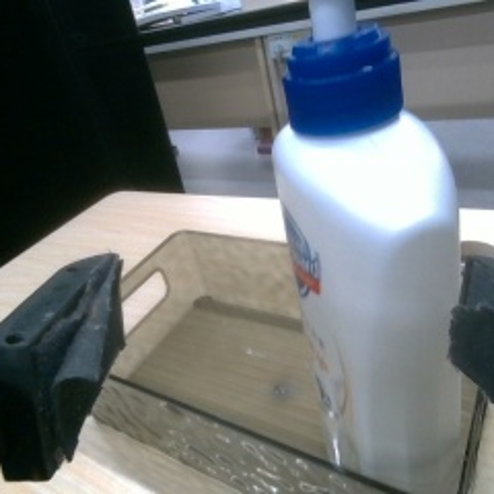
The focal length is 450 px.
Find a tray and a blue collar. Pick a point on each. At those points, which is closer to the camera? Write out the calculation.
Tray: pixel (223, 445), depth ~ 23.5 cm
Blue collar: pixel (344, 64), depth ~ 12.5 cm
Compare the depths: 12.5 < 23.5
Closer to the camera: blue collar
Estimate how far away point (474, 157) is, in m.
1.901
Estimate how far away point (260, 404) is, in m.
0.318
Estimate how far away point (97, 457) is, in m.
0.312
